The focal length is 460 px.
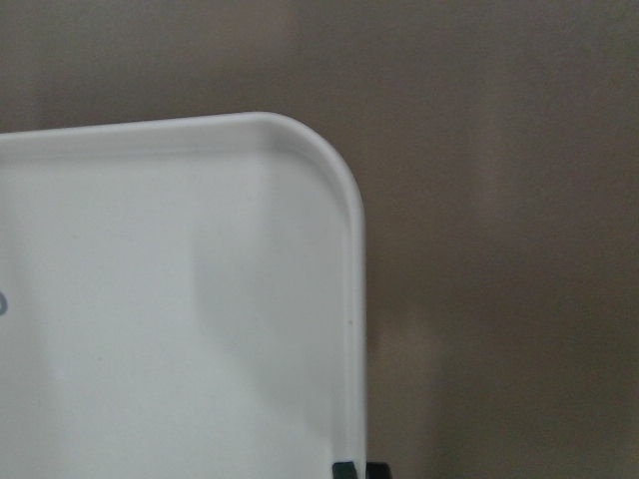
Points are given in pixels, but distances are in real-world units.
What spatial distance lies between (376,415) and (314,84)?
0.161 m

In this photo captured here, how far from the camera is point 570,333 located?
0.185 m

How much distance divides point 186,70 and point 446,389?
20.6cm

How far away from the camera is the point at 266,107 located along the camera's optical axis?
22.8 cm

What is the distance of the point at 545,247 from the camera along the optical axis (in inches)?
7.32

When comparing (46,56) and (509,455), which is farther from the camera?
(46,56)

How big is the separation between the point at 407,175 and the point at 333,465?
121mm

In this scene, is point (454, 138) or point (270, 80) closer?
point (454, 138)

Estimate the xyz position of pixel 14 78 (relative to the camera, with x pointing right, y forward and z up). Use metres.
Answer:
(-0.198, 0.297, 0.103)

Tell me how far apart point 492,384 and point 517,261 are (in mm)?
55

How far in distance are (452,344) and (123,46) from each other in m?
0.237

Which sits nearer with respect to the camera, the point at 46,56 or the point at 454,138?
the point at 454,138

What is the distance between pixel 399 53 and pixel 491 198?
74 mm

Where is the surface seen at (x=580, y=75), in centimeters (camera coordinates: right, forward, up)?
(9.9, 17.5, 6.2)

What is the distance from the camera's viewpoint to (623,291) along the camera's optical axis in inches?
6.95

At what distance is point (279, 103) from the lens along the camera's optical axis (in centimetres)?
22.5

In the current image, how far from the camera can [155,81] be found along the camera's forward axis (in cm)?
25.3

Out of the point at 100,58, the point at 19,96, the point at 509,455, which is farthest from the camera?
the point at 19,96

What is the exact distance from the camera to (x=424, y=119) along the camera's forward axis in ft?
0.653

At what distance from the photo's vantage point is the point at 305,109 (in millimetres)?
220

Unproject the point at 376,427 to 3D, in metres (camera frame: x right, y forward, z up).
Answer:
(0.027, 0.222, -0.091)

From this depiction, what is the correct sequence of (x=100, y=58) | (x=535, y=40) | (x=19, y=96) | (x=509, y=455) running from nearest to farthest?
1. (x=535, y=40)
2. (x=509, y=455)
3. (x=100, y=58)
4. (x=19, y=96)

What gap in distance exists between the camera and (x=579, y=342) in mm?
185
